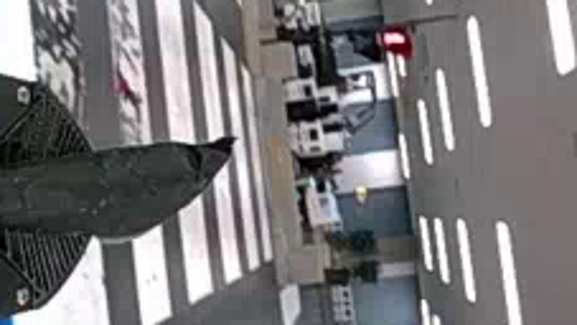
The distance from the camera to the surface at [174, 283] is 2.88 meters.
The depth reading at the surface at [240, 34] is 6.32 meters.
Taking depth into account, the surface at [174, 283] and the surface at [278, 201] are 3.76 meters apart.
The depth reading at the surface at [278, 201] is 6.61 meters.
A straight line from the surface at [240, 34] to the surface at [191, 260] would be 3.69 meters long.
